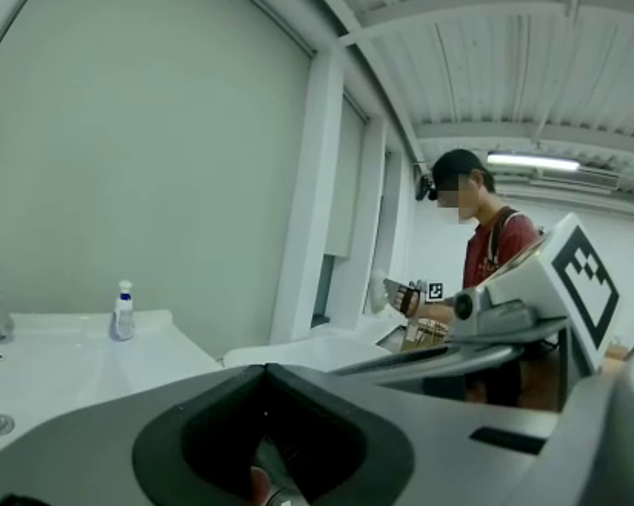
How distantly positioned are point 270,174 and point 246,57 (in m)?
0.659

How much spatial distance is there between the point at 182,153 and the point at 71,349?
793 mm

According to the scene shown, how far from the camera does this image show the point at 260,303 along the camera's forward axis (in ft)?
4.271

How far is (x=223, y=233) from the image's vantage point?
1015mm

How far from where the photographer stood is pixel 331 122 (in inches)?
56.73

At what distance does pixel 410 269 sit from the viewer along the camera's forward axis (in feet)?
11.843

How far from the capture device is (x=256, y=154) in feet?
3.693

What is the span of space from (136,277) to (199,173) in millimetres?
504

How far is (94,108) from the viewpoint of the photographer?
46.7 centimetres

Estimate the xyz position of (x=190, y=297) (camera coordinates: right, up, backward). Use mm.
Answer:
(-546, -198, -894)

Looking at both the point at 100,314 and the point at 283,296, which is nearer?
the point at 100,314

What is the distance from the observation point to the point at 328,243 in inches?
73.42

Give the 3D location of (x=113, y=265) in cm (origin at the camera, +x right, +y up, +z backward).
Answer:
(-69.5, -4.1, -60.3)

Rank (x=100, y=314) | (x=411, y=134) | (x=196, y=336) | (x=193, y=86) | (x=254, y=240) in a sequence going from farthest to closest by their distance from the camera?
(x=411, y=134), (x=254, y=240), (x=196, y=336), (x=193, y=86), (x=100, y=314)

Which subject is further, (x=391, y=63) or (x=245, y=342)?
(x=391, y=63)

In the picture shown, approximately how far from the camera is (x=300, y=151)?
1.429 m

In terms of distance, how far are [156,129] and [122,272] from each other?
1.831 ft

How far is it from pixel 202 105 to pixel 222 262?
726 mm

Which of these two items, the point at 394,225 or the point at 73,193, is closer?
the point at 73,193

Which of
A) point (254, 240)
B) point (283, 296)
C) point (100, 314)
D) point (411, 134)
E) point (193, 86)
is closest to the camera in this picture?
point (100, 314)

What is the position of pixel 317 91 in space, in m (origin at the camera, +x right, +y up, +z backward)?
(0.046, 1.090, -1.404)

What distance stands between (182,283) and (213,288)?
16.8cm

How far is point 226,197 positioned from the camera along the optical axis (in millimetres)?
1006
